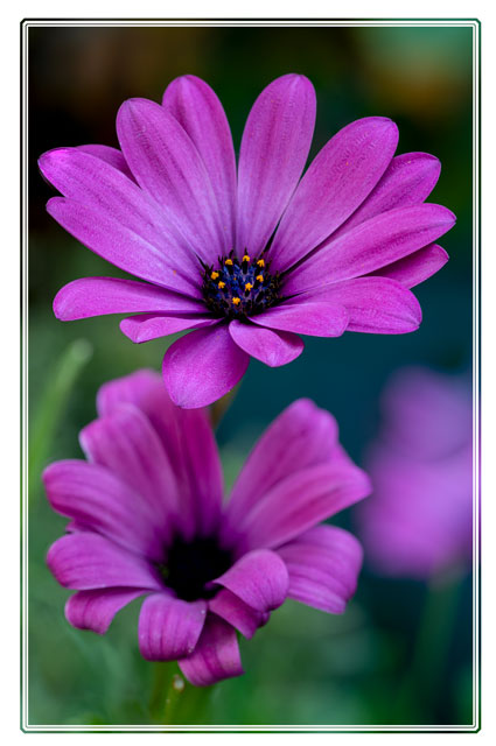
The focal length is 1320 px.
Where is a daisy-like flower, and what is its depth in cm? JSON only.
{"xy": [246, 229], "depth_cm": 21.2}
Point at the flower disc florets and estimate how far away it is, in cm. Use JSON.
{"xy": [239, 287], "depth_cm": 20.2}
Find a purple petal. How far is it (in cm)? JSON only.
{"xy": [272, 156], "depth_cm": 20.9}
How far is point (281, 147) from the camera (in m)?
0.209
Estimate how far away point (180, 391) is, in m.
0.184
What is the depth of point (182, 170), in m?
0.206
